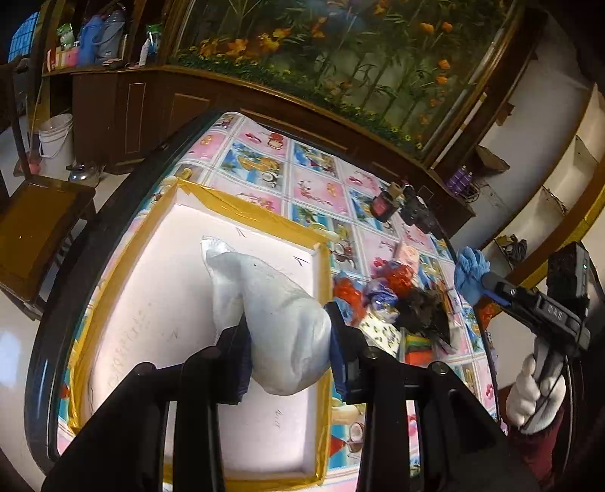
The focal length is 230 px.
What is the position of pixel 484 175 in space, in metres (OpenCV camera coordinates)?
(1.519, -0.572, 1.294)

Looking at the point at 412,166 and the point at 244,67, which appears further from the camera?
the point at 412,166

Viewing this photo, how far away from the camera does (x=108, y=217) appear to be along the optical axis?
0.801 ft

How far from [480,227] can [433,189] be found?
535 millimetres

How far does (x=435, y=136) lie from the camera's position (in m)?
1.229

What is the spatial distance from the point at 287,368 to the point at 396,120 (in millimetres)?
1572

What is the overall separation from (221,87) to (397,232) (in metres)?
1.133

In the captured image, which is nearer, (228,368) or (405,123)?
(228,368)

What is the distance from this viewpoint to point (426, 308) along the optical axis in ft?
1.006

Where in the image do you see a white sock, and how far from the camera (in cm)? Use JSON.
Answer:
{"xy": [272, 314], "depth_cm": 10.1}

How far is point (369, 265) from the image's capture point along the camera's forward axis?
0.400 meters

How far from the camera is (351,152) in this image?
130.2 centimetres

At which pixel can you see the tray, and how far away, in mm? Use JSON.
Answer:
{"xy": [249, 211], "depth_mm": 306}

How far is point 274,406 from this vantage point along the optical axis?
19.4 centimetres

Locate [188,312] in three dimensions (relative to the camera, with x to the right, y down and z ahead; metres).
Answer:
(-0.107, 0.066, 0.221)

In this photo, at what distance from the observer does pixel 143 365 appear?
2.62 inches

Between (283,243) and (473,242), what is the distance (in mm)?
1790

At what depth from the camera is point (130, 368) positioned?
159 millimetres
